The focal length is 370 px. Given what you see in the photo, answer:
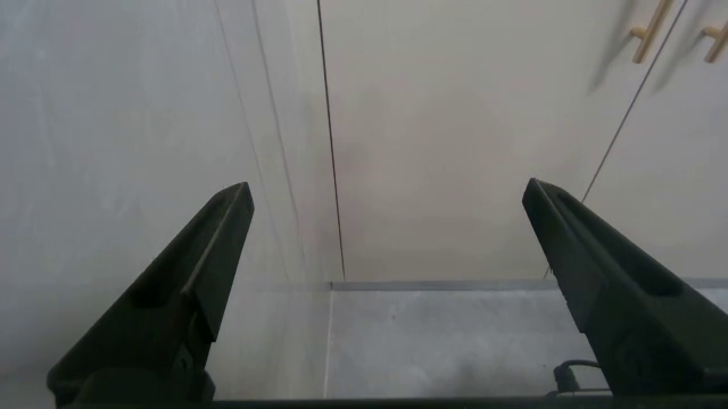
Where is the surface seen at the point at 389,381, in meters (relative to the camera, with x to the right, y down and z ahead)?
(0.050, 0.323, 0.684)

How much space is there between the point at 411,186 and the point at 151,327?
1.567 feet

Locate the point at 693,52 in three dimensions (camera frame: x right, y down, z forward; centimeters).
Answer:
(37.8, -17.7, 41.7)

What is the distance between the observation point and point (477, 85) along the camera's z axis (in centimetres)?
43.2

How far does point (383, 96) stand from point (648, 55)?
308 mm

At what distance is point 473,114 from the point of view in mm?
458

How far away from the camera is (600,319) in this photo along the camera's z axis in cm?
8.7

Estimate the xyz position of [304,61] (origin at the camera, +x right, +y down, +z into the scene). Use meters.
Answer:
(-0.063, -0.157, 0.398)

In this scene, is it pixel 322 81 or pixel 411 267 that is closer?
pixel 322 81

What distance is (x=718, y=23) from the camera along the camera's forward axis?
0.40 metres

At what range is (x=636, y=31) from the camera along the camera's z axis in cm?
39.6

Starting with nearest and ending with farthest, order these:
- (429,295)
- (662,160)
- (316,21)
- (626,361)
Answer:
(626,361) → (316,21) → (662,160) → (429,295)

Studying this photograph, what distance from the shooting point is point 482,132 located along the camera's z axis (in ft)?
1.56

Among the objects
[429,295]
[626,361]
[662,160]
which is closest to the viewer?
[626,361]

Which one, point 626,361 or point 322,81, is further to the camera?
point 322,81

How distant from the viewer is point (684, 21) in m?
0.40

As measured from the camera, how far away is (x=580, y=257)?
0.09 m

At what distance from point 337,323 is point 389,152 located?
1.323ft

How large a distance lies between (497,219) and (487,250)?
0.07 meters

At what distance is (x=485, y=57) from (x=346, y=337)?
21.78 inches

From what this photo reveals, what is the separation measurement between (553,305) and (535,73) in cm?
52.8

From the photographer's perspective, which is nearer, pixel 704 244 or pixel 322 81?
pixel 322 81

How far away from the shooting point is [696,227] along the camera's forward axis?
617 millimetres
